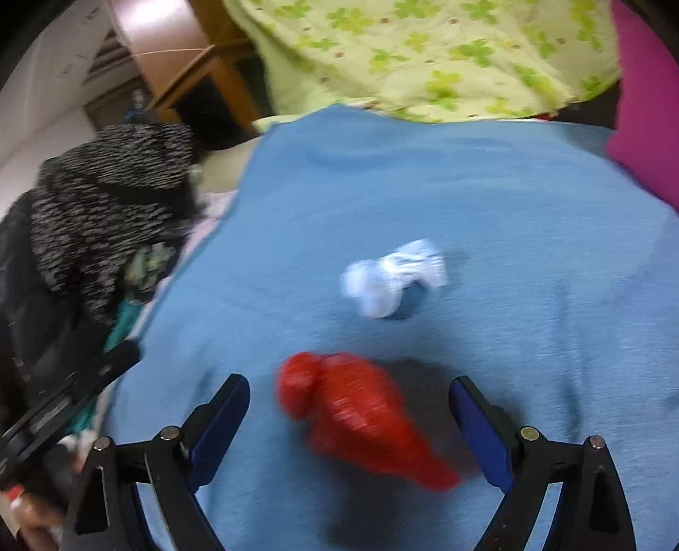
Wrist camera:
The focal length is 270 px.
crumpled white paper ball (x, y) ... (x=393, y=276)
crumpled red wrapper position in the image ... (x=356, y=417)
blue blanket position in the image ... (x=497, y=210)
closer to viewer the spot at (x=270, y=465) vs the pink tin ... not in view
